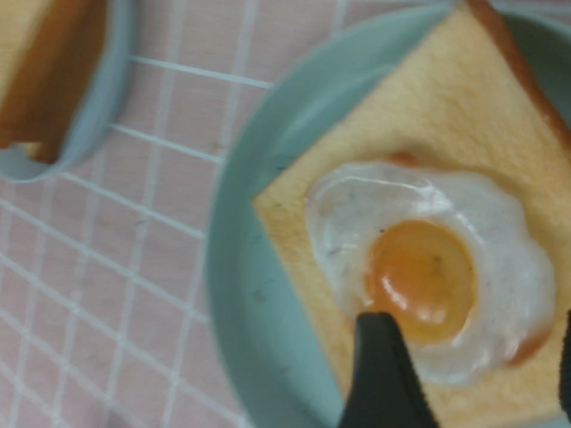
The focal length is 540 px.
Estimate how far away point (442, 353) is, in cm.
16.6
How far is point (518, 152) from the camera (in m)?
0.154
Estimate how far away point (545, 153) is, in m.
0.150
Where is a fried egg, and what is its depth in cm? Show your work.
Location: (428, 254)
Edges: (383, 161), (487, 370)
Span in pixels = √((487 − 383)² + (370 − 161)²) = 233 px
True span ≈ 7.1 cm
Depth = focal length × true span / span in pixels = 540 × 7.1 / 233 = 16.5 cm
